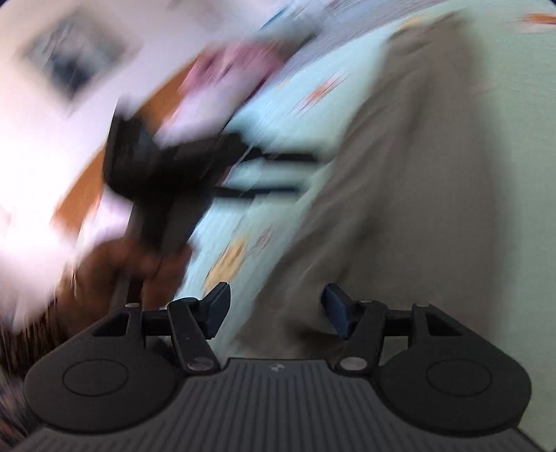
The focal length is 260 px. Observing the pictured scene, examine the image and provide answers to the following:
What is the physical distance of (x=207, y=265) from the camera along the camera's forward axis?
376 mm

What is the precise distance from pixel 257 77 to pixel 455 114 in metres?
1.476

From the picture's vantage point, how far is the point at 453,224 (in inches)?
5.49

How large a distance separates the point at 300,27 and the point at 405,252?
271.0cm

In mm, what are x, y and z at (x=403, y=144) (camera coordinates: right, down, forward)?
(116, -78, 214)

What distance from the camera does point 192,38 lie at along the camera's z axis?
5.756 feet

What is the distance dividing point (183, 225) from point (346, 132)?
24.0 cm

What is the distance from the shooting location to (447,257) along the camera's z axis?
0.131 m

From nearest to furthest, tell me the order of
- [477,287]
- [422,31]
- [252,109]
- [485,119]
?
[477,287] < [485,119] < [422,31] < [252,109]

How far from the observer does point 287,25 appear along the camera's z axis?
2024 mm

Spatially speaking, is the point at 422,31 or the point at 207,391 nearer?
the point at 207,391

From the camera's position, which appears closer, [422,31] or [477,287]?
[477,287]

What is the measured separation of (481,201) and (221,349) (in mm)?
250

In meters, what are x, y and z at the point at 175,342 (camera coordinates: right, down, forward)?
(-0.031, 0.034, 0.067)

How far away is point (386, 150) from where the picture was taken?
0.752 ft

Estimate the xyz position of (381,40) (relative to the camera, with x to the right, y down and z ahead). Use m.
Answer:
(0.250, -0.464, 0.484)

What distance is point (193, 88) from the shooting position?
121.1 centimetres

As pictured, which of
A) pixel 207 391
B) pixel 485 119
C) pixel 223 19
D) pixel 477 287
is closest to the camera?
pixel 207 391

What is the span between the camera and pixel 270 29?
2.114 m

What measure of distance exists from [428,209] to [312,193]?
5.95 inches

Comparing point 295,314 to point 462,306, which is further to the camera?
point 295,314

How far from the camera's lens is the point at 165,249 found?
0.592 ft
